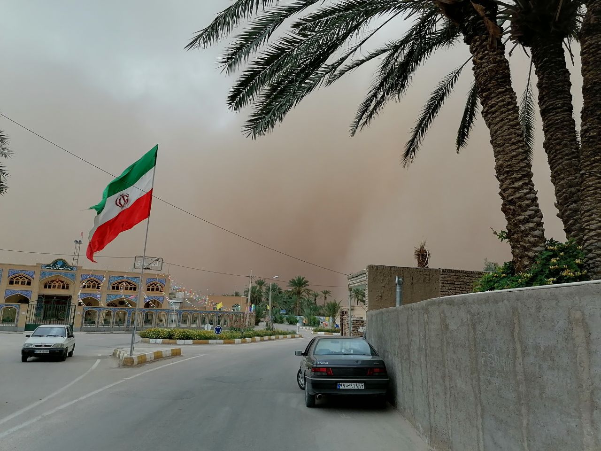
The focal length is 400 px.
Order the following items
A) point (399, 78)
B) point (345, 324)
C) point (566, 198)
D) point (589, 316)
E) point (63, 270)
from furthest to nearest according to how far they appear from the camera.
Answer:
point (63, 270)
point (345, 324)
point (399, 78)
point (566, 198)
point (589, 316)

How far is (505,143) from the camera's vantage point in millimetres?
7680

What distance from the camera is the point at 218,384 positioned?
34.0ft

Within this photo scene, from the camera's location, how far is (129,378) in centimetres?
1121

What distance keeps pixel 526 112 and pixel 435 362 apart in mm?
12195

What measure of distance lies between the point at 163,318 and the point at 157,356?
111 feet

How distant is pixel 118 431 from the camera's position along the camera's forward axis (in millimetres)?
5781

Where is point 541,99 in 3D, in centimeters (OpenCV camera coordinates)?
(555, -291, 920)

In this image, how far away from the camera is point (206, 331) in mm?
33000

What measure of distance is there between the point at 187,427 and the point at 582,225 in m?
7.56

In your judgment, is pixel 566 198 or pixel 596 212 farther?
pixel 566 198

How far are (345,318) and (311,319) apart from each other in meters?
38.0

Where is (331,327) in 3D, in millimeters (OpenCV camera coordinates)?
(4489, 14683, 57312)

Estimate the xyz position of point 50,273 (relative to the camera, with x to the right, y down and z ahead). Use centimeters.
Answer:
(-2805, 536, 4481)

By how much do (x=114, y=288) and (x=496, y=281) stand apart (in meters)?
46.7

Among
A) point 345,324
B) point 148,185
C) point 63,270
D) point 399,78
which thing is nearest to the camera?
point 399,78

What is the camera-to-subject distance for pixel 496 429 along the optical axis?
3740 mm

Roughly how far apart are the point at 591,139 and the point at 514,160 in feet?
4.69

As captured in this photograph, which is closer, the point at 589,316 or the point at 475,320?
the point at 589,316

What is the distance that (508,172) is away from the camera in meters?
7.55

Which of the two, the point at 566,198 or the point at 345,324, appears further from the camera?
the point at 345,324

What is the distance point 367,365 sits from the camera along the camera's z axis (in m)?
7.61

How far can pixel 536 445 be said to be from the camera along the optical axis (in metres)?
3.12
